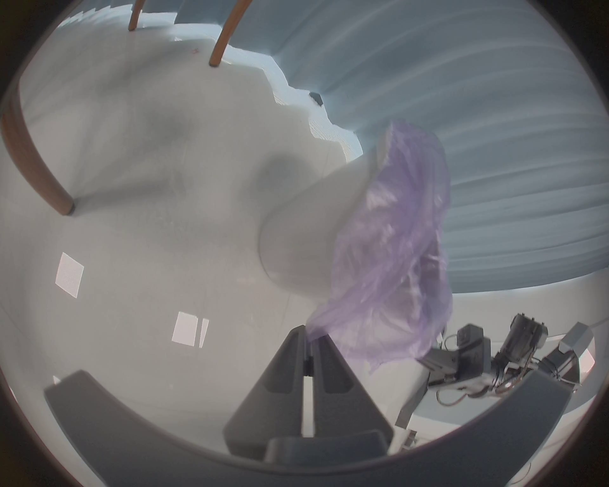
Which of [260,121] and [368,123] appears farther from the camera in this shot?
[368,123]

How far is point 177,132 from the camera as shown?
0.199m

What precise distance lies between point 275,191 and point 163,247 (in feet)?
0.732

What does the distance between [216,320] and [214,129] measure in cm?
33.4

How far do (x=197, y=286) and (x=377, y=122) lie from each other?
671mm

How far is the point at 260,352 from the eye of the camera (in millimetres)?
248

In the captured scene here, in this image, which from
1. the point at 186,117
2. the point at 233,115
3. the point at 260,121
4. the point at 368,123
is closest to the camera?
the point at 186,117

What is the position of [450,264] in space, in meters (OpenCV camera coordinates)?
(1.138, 0.159, 1.006)

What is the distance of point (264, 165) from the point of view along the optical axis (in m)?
0.309

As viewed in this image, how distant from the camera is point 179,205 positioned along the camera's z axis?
20.2cm

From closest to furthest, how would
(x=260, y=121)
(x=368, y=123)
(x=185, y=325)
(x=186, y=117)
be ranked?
1. (x=185, y=325)
2. (x=186, y=117)
3. (x=260, y=121)
4. (x=368, y=123)

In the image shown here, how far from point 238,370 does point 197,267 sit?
0.591 ft

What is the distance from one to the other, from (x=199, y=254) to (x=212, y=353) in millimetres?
151

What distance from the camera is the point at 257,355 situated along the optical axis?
243 millimetres

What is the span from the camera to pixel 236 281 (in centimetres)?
24.6

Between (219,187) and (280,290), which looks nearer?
(219,187)

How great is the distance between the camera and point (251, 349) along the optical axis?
0.238 meters

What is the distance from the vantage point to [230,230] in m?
0.253

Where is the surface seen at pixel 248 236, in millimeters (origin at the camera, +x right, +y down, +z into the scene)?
(-97, -13, 273)

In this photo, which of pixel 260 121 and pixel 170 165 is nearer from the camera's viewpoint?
pixel 170 165

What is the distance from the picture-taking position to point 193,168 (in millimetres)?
219

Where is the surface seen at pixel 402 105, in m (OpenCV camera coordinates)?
(0.306, -0.431, 0.365)

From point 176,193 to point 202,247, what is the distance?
9.2 cm
